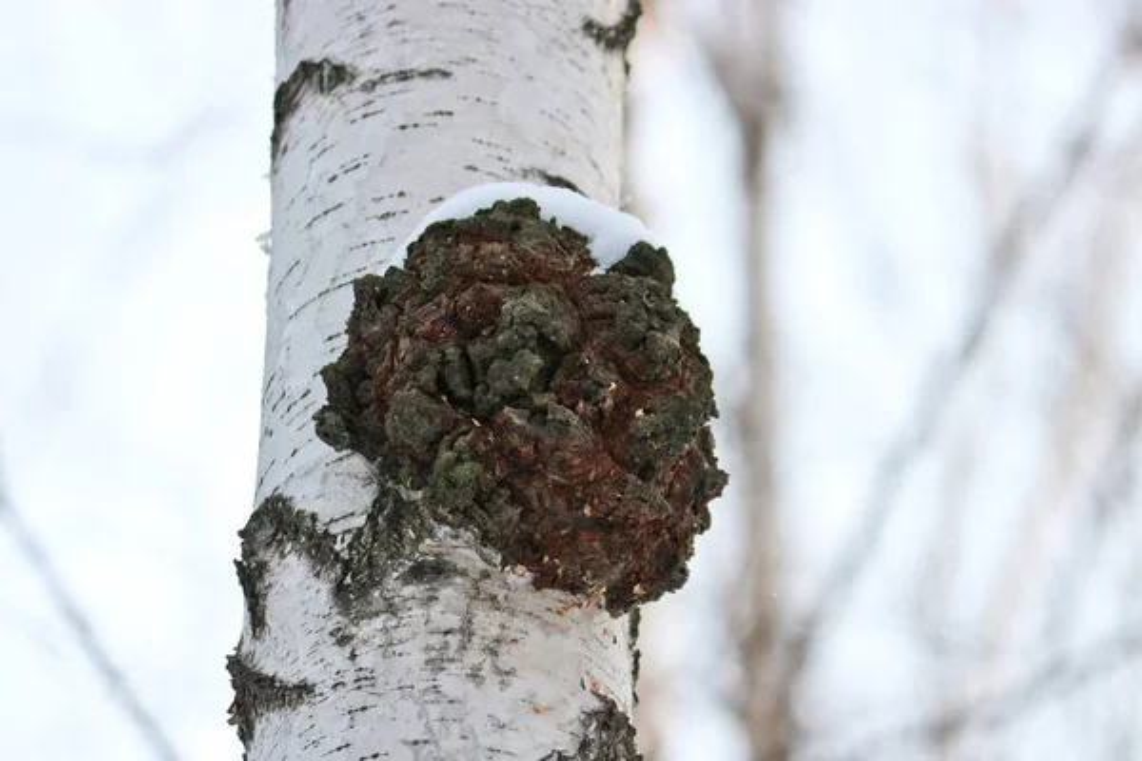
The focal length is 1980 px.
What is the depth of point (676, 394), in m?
0.990
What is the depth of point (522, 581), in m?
1.002
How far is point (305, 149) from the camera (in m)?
1.223
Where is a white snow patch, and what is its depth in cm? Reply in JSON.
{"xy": [552, 208], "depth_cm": 105.3}
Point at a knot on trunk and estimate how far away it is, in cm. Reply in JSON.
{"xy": [537, 402], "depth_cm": 96.2}
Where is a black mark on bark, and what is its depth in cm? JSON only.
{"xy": [330, 82], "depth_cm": 122.7}
